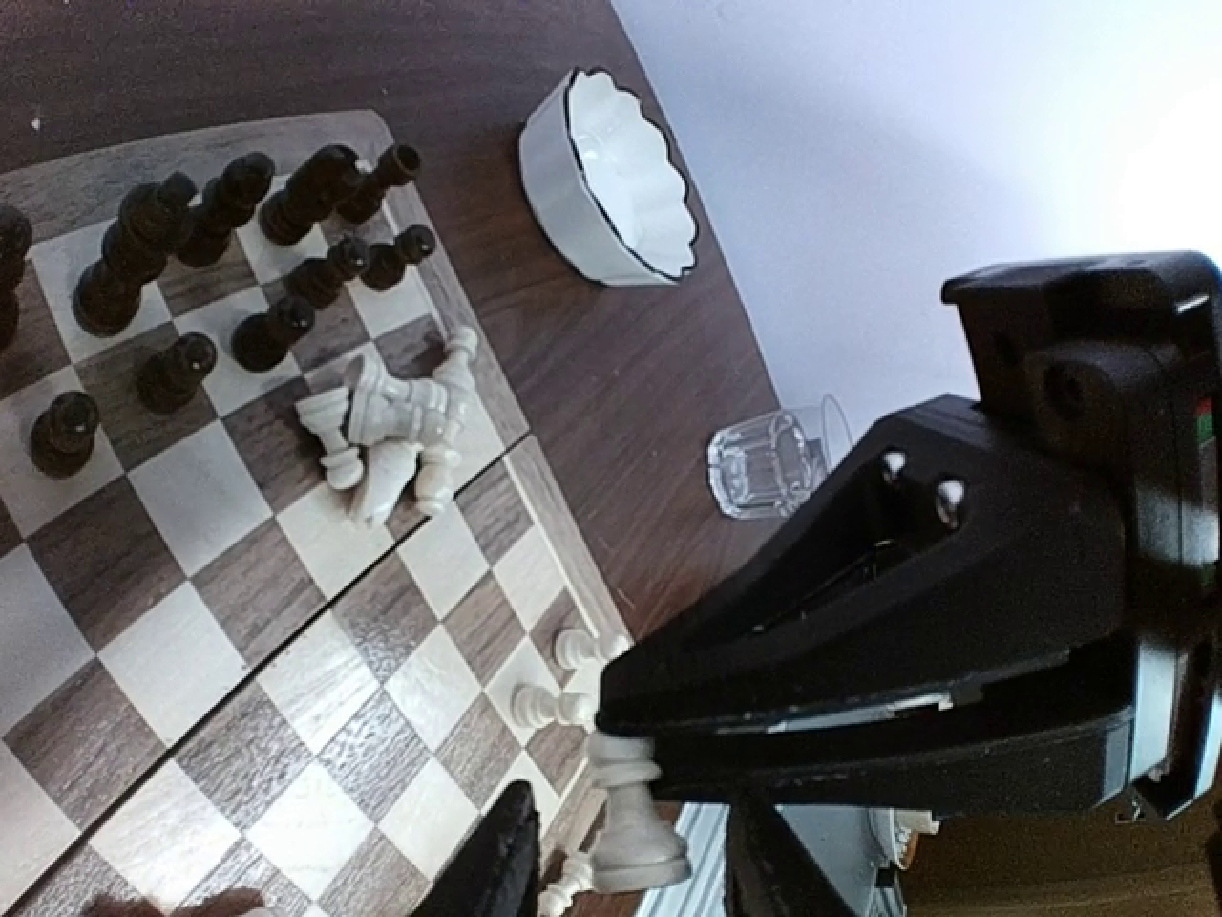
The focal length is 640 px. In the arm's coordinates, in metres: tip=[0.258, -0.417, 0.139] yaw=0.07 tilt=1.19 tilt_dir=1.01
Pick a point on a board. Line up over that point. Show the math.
Board: at (256, 686)
Going straight down, the gripper lands at: (312, 763)
Gap right in the image ≈ -0.020 m
Gap up in the image ≈ 0.017 m
Image right, in the arm's axes = (cos(yaw), sin(yaw)) = (cos(0.07), sin(0.07)) = (0.998, 0.070)
Image up, in the arm's axes = (-sin(yaw), cos(yaw)) = (-0.070, 0.998)
Move = gap right × image right + gap up × image up = -0.020 × (0.998, 0.070) + 0.017 × (-0.070, 0.998) = (-0.021, 0.016) m
Goal = tip + move = (0.258, -0.417) + (-0.021, 0.016) = (0.237, -0.401) m
Distance to move = √((-0.021)² + 0.016²) = 0.026 m
Already lined up (within 0.02 m)? 0.026 ≥ 0.02, so no
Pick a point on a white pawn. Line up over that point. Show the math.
White pawn: at (575, 650)
Going straight down, the gripper lands at: (312, 763)
Gap right in the image ≈ 0.103 m
Gap up in the image ≈ 0.048 m
Image right, in the arm's axes = (cos(yaw), sin(yaw)) = (cos(0.07), sin(0.07)) = (0.998, 0.070)
Image up, in the arm's axes = (-sin(yaw), cos(yaw)) = (-0.070, 0.998)
Move = gap right × image right + gap up × image up = 0.103 × (0.998, 0.070) + 0.048 × (-0.070, 0.998) = (0.099, 0.055) m
Goal = tip + move = (0.258, -0.417) + (0.099, 0.055) = (0.357, -0.362) m
Distance to move = √(0.099² + 0.055²) = 0.113 m
Already lined up (within 0.02 m)? 0.113 ≥ 0.02, so no
